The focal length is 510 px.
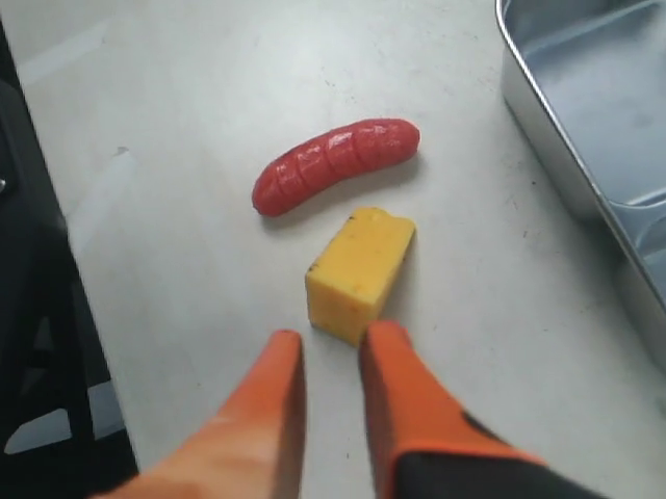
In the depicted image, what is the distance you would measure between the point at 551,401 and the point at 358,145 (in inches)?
6.15

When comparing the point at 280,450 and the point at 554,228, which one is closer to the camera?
the point at 280,450

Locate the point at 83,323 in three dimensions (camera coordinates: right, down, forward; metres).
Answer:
(-0.148, 0.058, 0.310)

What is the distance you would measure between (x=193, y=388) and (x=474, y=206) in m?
0.177

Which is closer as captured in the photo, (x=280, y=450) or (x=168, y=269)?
(x=280, y=450)

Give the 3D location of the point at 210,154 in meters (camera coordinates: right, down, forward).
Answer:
(-0.074, -0.045, 0.313)

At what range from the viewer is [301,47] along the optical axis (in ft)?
1.070

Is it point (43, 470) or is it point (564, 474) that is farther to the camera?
point (43, 470)

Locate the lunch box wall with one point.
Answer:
[562,113]

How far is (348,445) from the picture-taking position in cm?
25.0

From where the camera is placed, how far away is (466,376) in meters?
0.251

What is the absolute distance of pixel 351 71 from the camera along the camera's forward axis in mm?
315

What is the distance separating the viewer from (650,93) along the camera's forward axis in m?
0.276

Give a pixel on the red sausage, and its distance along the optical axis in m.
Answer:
(335,164), 0.275 m

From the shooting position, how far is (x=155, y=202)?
0.309 meters

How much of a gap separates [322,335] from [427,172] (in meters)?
0.107

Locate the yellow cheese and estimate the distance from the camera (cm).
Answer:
(360, 273), 23.2 cm

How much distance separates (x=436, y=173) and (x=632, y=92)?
0.112 meters

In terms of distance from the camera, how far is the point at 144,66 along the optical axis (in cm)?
34.3

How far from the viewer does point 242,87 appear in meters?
0.324
